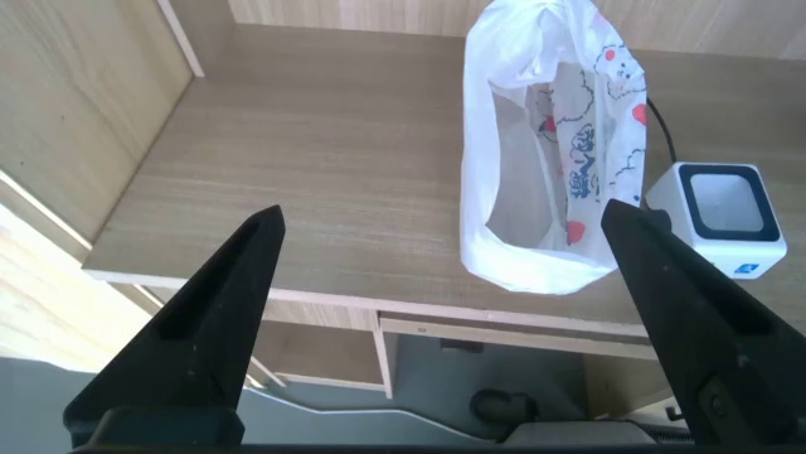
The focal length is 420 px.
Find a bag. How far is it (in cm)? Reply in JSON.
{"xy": [556, 83], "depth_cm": 54.5}
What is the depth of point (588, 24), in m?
0.454
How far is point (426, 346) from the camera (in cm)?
111.2
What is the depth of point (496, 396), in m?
1.035
